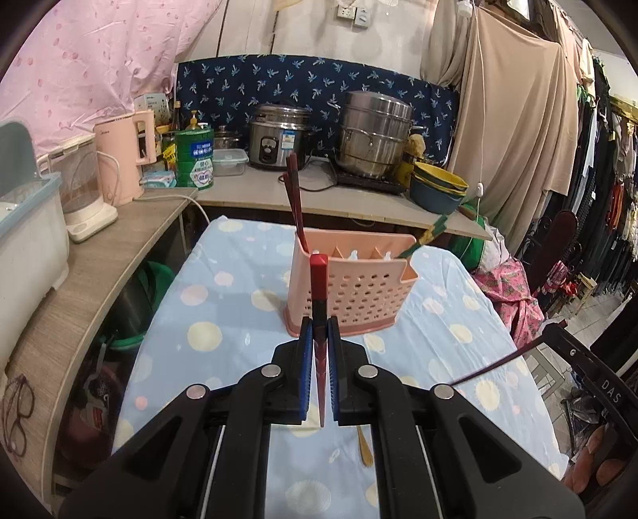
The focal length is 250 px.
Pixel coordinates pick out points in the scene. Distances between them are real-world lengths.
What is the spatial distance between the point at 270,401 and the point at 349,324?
11.81 inches

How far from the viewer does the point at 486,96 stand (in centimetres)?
80.6

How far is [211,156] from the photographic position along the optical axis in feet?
2.178

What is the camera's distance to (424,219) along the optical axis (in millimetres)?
777

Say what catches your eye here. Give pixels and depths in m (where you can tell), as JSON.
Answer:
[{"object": "counter", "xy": [247, 195], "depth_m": 0.688}, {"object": "pink perforated utensil holder", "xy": [351, 295], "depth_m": 0.317}, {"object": "pink kettle", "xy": [123, 155], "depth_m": 0.440}, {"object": "red chopstick", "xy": [319, 287], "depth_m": 0.102}, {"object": "side shelf", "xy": [99, 255]}, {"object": "blue dotted tablecloth", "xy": [223, 319], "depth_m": 0.344}]

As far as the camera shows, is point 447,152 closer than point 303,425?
No

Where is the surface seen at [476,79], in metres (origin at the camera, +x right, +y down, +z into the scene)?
(0.772, -0.887, 0.776)

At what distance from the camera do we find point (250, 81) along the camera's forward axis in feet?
2.954

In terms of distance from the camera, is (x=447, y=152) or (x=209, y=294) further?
(x=447, y=152)

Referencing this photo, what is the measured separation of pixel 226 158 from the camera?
777mm

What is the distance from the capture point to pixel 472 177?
1064mm

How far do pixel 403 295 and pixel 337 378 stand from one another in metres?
0.311

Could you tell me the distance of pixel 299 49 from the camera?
2.940 ft

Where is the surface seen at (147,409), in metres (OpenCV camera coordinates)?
(-0.211, 0.184, 0.201)

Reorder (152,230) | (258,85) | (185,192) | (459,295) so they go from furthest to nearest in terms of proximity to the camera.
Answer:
(258,85)
(185,192)
(459,295)
(152,230)

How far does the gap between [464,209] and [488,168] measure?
0.418 metres

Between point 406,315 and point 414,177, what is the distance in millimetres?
630

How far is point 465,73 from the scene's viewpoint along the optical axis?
79.3 cm
